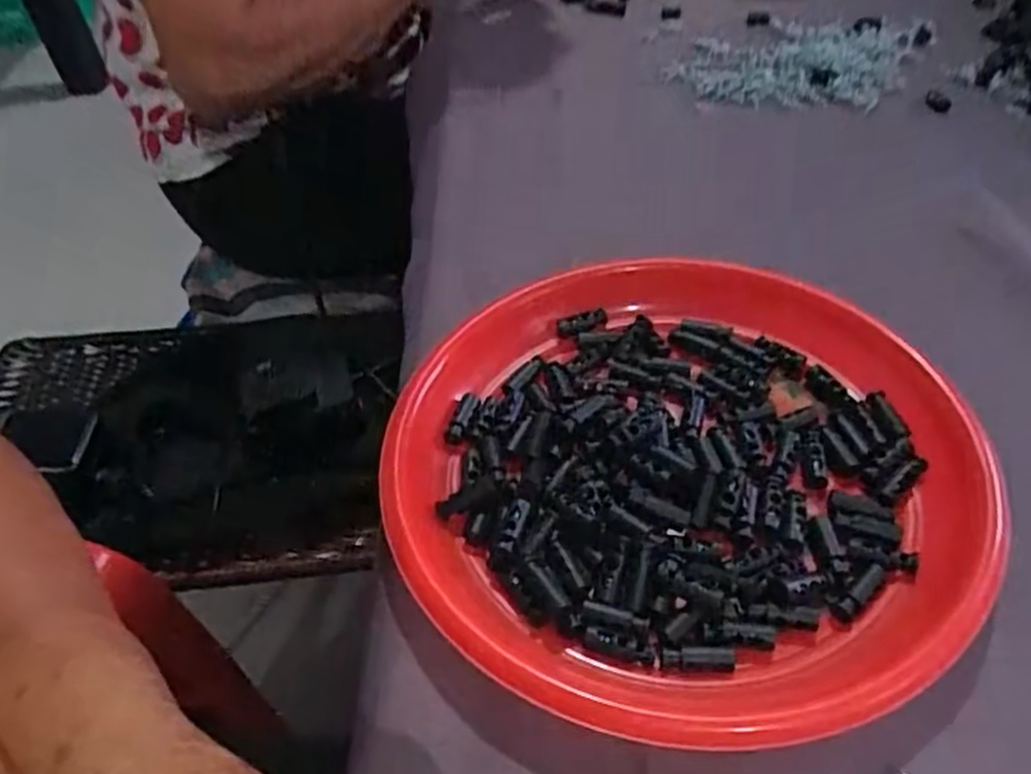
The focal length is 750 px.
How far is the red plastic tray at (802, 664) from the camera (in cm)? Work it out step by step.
Edges: (382, 506), (1009, 506)
Real size ≈ 25.5 cm
Apparent size = 1009 - 382 = 627 px
Depth = focal length · real size / apparent size = 750 · 25.5 / 627 = 30.5 cm
